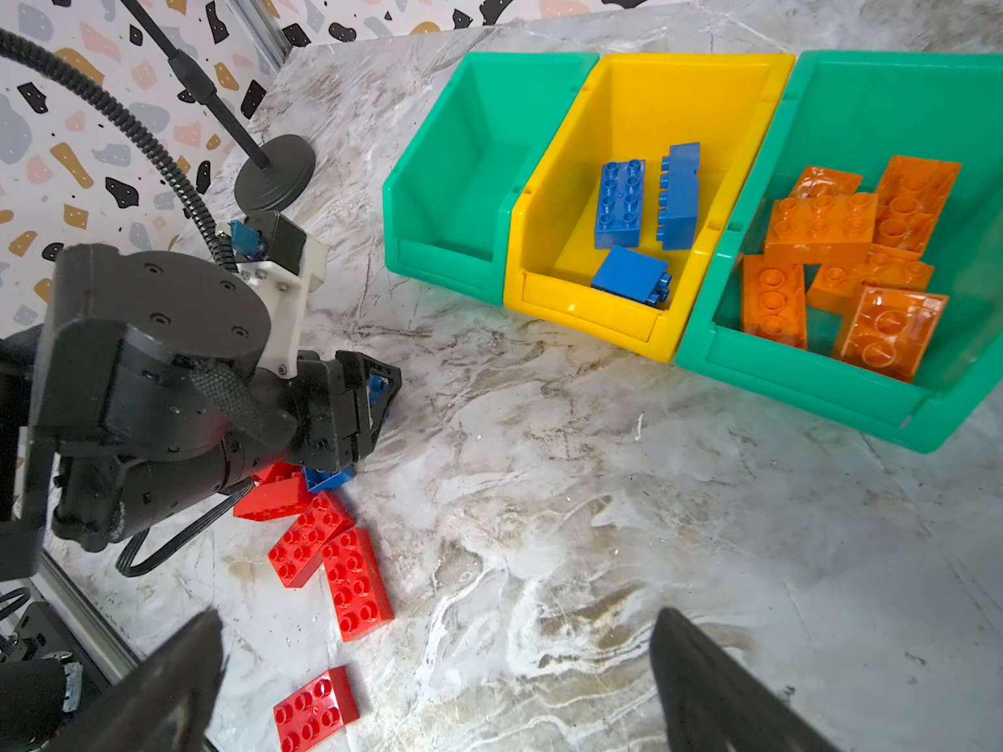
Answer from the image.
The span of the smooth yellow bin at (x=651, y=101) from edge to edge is 5 in.
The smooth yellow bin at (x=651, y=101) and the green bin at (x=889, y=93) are 5 in apart.
